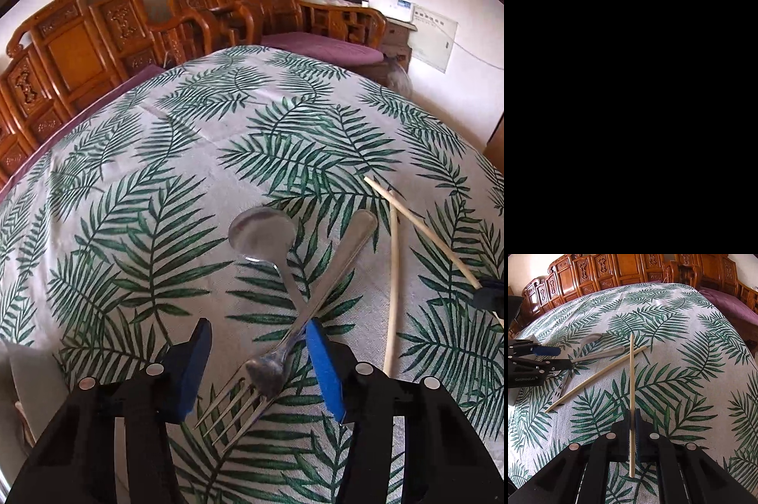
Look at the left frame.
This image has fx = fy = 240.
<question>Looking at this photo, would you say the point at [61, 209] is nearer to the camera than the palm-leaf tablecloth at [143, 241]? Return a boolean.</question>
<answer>false</answer>
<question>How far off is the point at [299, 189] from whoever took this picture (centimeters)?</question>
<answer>approximately 17.6 centimeters</answer>
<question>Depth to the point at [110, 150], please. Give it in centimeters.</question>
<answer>approximately 24.5 centimeters</answer>
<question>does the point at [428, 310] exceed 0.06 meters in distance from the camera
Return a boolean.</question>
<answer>true</answer>
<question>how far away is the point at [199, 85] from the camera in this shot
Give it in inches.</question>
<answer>approximately 11.7 inches</answer>
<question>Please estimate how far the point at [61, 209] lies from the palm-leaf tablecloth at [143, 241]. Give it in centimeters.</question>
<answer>approximately 15.1 centimeters</answer>
